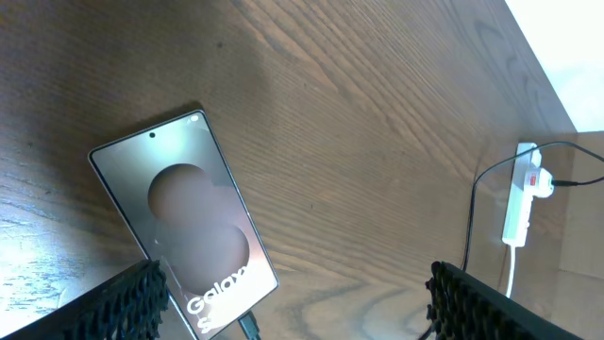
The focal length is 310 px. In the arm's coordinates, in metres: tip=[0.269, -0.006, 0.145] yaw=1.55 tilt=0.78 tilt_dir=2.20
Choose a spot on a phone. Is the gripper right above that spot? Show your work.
Phone: at (162, 170)
Spot straight below the gripper: (170, 216)
Error right in the image ≈ -0.006 m
Error up in the image ≈ 0.031 m
Image right, in the arm's axes = (cos(yaw), sin(yaw)) = (cos(1.55), sin(1.55)) = (0.021, 1.000)
Image up, in the arm's axes = (-sin(yaw), cos(yaw)) = (-1.000, 0.021)
Move = error right * image right + error up * image up = -0.006 * (0.021, 1.000) + 0.031 * (-1.000, 0.021) = (-0.031, -0.005) m
New position = tip + move = (0.269, -0.006) + (-0.031, -0.005) = (0.238, -0.011) m
Length of the move = sqrt((-0.031)^2 + (-0.005)^2) = 0.031 m
Lined up (within 0.02 m)? 0.031 >= 0.02, so no
